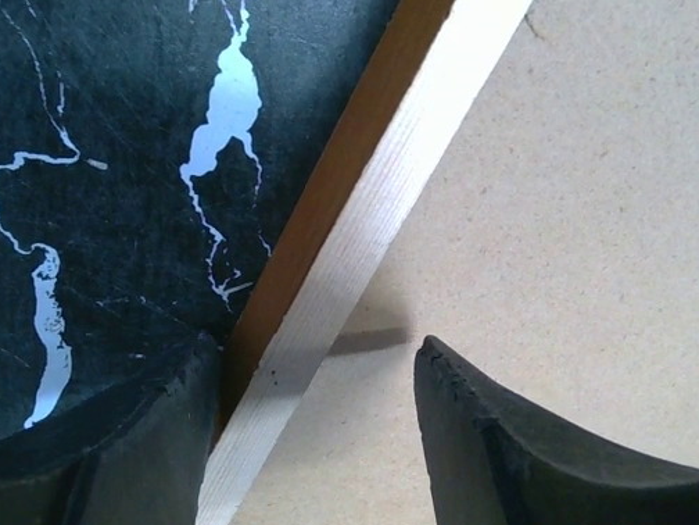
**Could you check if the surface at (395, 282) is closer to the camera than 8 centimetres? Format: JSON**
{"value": false}

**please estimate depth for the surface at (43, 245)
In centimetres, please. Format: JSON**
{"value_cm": 12.1}

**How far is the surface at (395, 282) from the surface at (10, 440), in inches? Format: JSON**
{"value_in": 3.5}

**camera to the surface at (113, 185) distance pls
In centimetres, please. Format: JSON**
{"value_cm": 12.1}

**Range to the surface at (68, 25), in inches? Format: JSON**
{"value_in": 4.1}

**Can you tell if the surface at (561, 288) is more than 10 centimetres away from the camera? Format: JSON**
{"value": true}

